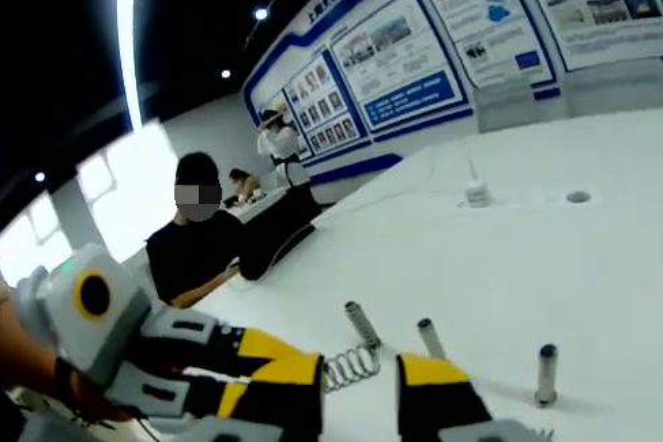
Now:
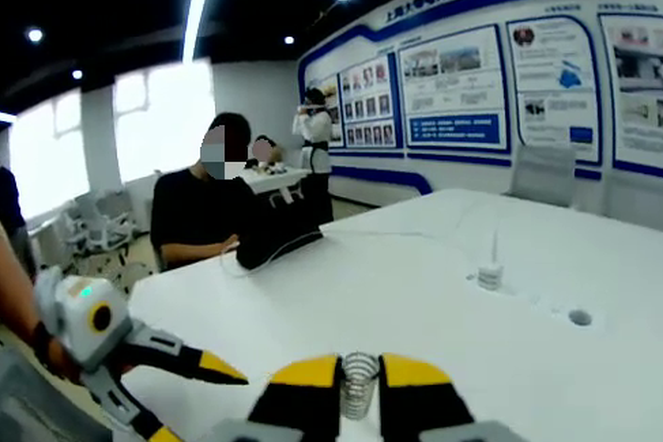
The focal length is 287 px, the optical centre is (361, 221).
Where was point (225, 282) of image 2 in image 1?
[237, 297]
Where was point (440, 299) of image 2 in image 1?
[437, 232]
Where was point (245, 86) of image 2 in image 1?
[200, 132]
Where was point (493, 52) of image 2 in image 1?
[419, 14]
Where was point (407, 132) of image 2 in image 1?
[366, 119]
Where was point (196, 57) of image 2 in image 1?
[145, 122]
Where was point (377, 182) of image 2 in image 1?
[356, 176]
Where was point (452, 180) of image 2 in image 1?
[423, 145]
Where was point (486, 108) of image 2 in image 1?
[431, 68]
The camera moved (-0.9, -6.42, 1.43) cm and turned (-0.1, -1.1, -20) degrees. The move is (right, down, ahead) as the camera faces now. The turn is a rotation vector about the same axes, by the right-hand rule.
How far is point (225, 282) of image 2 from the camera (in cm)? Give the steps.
Same point in image 1: (237, 297)
Lens distortion: too large to triangulate
Depth by eye ≈ 53.4 cm
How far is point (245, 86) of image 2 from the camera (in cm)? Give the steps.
Same point in image 1: (200, 132)
Lens distortion: too large to triangulate
Depth by eye ≈ 410.9 cm
